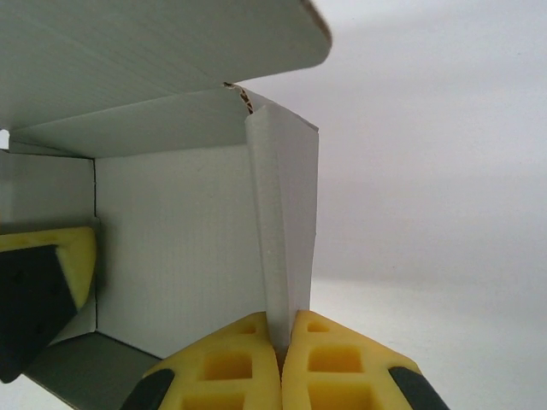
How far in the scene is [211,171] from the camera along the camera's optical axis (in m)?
0.153

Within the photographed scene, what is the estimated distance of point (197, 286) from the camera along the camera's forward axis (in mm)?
158

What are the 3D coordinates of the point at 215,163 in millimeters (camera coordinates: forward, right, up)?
(151, -27, 19)

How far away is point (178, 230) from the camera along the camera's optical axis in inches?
6.48

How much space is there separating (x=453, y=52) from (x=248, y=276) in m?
0.297

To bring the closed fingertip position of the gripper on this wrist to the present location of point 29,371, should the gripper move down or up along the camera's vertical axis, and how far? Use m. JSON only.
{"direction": "down", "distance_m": 0.048}

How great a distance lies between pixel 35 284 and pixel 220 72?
0.145 meters

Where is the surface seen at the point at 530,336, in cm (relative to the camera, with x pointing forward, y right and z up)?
(19.7, 15.2, -7.9)

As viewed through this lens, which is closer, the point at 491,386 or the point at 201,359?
the point at 201,359

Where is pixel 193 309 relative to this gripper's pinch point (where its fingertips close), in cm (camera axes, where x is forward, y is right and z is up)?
(6.5, -4.0, -1.5)

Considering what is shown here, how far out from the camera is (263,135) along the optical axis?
0.237 ft

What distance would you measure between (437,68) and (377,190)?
0.138 meters

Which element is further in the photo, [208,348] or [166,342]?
[166,342]

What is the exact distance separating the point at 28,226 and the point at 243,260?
129mm

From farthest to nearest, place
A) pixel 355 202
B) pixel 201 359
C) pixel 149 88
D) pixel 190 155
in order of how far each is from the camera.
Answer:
1. pixel 355 202
2. pixel 190 155
3. pixel 149 88
4. pixel 201 359

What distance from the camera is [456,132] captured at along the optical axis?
0.270 m

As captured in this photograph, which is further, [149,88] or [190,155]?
[190,155]

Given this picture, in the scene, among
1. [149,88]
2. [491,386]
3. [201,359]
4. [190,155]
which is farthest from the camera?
[491,386]

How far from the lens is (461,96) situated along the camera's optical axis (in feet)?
0.934

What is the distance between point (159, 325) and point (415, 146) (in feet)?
0.763

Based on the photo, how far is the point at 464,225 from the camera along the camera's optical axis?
0.776ft

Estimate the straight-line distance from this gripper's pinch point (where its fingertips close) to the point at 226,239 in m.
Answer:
0.063

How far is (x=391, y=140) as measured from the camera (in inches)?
11.24

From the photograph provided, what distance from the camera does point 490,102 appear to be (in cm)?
27.4

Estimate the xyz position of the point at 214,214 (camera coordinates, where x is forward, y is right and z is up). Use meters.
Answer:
(0.153, -0.028, -0.005)

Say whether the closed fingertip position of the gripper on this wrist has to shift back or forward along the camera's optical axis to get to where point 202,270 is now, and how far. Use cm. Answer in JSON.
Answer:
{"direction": "forward", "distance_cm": 6.3}

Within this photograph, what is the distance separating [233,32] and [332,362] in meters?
0.074
